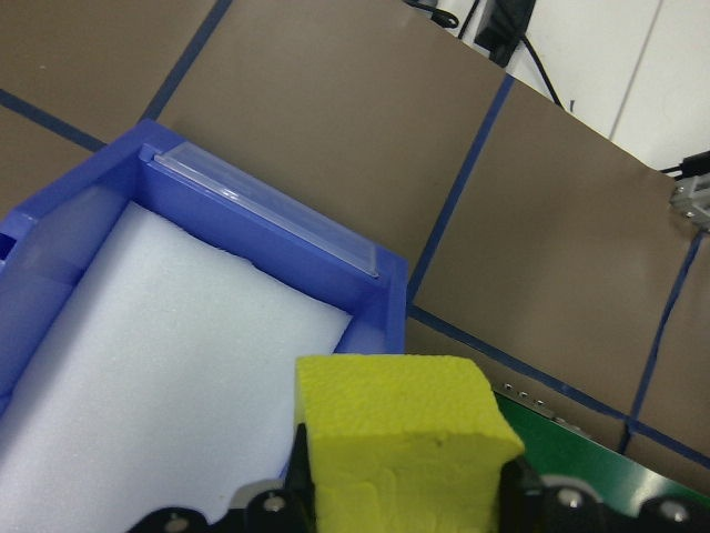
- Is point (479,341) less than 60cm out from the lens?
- Yes
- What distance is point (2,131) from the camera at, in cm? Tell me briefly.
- Point (2,131) is at a depth of 35cm.
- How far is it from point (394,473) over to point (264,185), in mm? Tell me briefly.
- As the crow flies, point (394,473) to point (264,185) is 250mm.
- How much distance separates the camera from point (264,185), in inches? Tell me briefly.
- Point (264,185) is at a depth of 14in.
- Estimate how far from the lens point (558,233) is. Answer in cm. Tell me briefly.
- From the viewpoint of this photo, point (558,233) is 46cm away.
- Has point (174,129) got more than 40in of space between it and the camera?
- No
